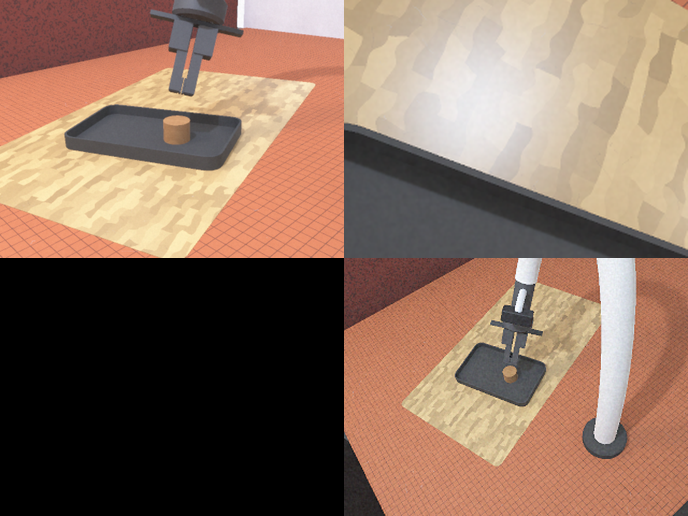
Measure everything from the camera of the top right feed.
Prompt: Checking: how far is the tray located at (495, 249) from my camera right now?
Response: Approximately 8.1in

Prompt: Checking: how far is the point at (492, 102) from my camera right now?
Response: Approximately 9.1in

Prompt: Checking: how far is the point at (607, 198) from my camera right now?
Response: Approximately 9.2in

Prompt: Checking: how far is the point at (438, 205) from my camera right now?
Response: Approximately 8.0in

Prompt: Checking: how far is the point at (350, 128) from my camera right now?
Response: Approximately 7.4in

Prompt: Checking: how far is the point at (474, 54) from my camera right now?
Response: Approximately 9.3in

